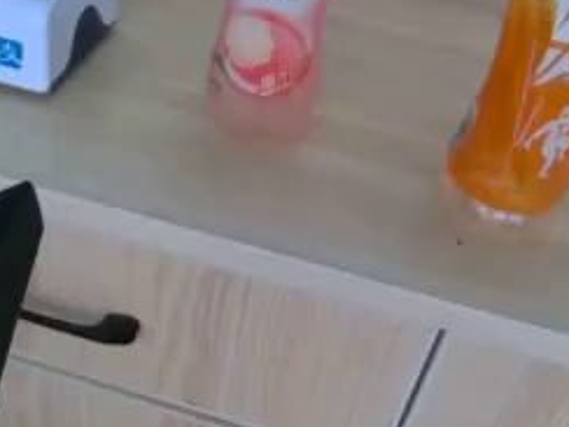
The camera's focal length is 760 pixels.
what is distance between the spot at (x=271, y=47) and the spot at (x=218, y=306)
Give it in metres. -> 0.141
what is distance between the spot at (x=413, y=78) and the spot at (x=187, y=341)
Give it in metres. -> 0.244
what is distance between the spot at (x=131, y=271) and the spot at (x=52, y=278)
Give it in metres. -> 0.054
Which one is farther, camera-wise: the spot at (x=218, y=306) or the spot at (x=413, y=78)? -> spot at (x=413, y=78)
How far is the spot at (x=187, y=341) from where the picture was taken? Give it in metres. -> 0.432
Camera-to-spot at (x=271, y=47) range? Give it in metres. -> 0.406
